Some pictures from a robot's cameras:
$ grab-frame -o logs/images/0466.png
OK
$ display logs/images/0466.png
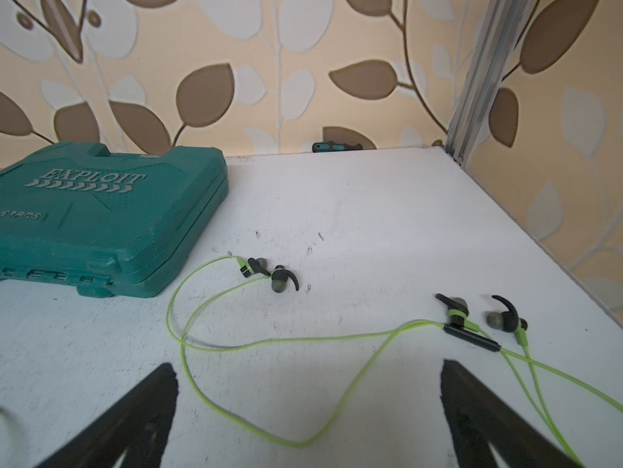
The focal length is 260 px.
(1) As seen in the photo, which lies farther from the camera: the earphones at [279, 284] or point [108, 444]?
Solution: The earphones at [279, 284].
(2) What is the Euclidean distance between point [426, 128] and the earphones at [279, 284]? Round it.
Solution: 16 inches.
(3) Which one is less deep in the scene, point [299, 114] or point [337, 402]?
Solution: Point [337, 402].
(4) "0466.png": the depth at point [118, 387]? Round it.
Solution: 7 inches.
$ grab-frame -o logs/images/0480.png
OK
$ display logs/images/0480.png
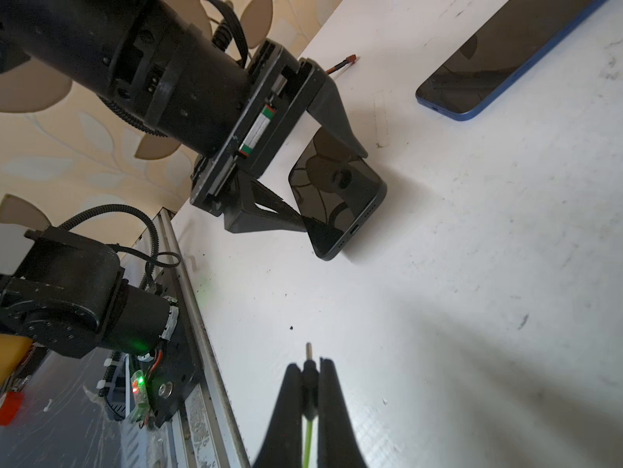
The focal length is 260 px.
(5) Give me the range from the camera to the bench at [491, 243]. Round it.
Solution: 6 inches.
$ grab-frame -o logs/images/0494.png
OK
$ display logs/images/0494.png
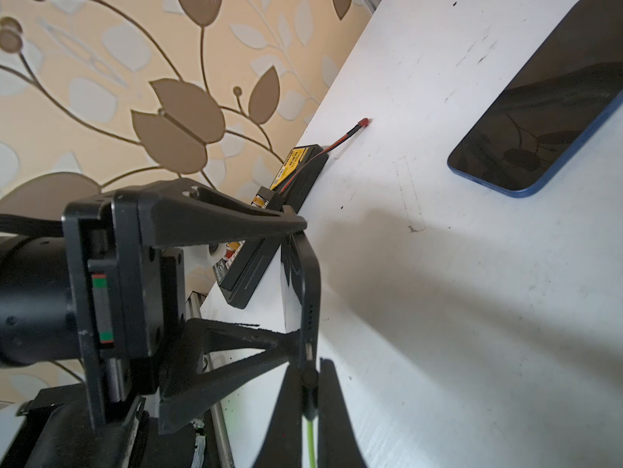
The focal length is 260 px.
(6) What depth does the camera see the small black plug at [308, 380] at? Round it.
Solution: 3 inches.
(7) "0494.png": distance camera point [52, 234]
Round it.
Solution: 5 inches.
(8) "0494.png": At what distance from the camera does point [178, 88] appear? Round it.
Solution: 18 inches.
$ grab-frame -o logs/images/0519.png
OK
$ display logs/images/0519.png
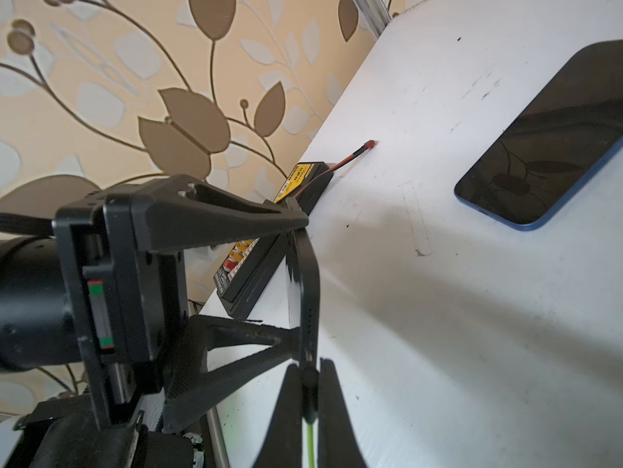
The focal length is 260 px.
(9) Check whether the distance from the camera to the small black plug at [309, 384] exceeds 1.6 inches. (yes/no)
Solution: Yes.
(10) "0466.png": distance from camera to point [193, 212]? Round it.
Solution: 11 inches.
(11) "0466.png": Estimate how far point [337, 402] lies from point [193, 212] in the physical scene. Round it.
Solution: 9 inches.
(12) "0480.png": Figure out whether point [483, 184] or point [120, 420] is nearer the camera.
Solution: Point [483, 184].
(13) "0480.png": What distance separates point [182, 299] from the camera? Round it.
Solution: 13 inches.
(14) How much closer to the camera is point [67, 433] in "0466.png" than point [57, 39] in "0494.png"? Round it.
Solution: 8 inches.
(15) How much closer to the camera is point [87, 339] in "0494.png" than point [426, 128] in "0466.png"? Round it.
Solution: 15 inches.
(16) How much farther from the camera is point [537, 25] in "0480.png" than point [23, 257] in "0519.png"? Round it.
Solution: 4 inches.
